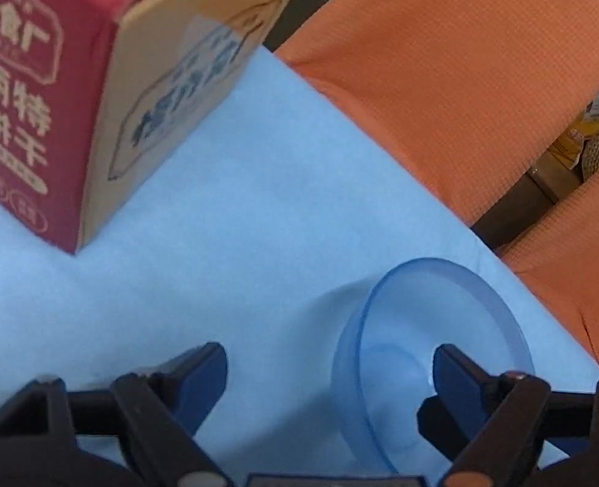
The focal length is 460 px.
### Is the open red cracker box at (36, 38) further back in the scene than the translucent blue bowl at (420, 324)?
no

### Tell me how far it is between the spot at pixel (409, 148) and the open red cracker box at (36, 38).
Around 0.634 m.

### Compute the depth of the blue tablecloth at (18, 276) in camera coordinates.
About 0.141 m.

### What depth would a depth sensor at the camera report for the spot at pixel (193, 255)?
The depth is 0.180 m.

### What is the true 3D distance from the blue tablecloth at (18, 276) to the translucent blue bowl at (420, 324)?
Roughly 0.173 m.

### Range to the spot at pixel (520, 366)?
Maybe 0.188 m.

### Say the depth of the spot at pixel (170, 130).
Its depth is about 0.162 m.

